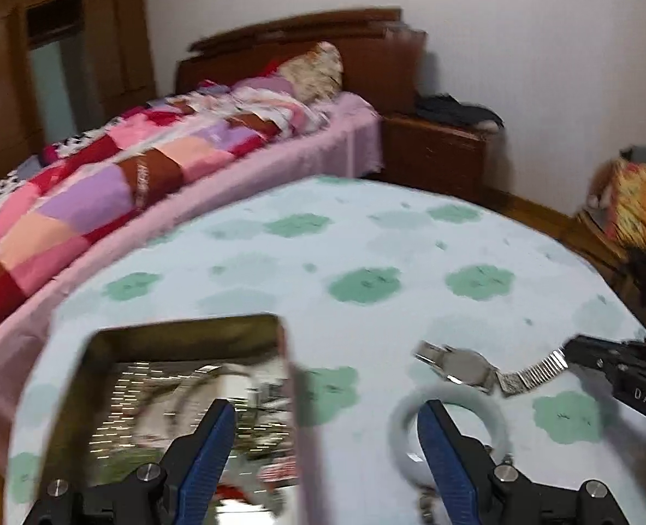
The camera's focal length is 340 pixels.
Can you tell if the surface at (271, 399) is closer to the camera than the surface at (230, 519)?
Options: No | Yes
Answer:
No
depth of the surface at (132, 88) relative to the surface at (424, 124), how much more
Options: 4.0 ft | 2.2 ft | 7.2 ft | 13.1 ft
Answer:
4.0 ft
Check whether the surface at (268, 88) lies at a greater depth than the surface at (435, 338).
Options: Yes | No
Answer:
Yes
